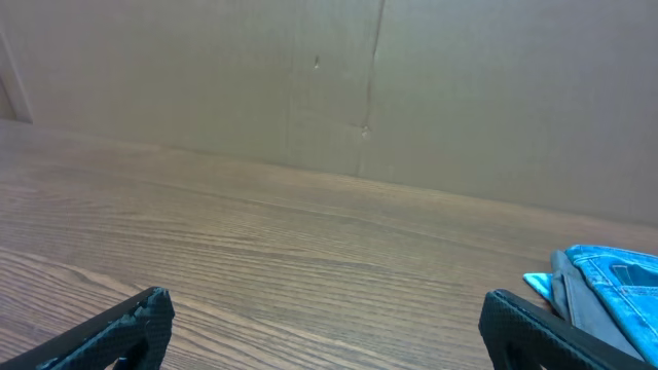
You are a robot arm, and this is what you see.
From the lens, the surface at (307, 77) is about 60.6 centimetres away.
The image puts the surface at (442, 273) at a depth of 40.1 centimetres.
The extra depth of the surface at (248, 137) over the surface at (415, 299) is 32.4 centimetres.
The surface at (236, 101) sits 65.8 centimetres from the camera.
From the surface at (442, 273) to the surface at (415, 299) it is 6.3 centimetres.
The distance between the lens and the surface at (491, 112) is 55.1 centimetres.
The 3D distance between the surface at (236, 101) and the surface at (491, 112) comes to 46.6 centimetres.
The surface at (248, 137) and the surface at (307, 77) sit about 17.7 centimetres from each other.
